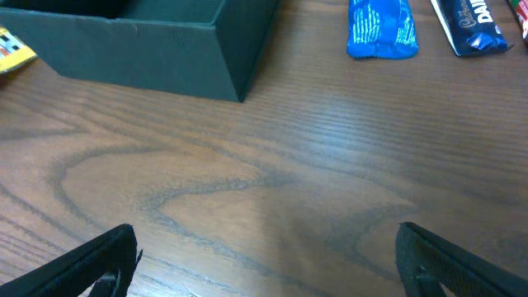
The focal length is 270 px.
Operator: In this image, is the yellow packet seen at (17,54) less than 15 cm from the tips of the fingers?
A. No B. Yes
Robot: A. No
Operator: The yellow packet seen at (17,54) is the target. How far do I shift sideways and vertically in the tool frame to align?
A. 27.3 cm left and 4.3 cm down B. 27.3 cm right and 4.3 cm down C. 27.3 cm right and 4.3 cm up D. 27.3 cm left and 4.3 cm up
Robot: D. 27.3 cm left and 4.3 cm up
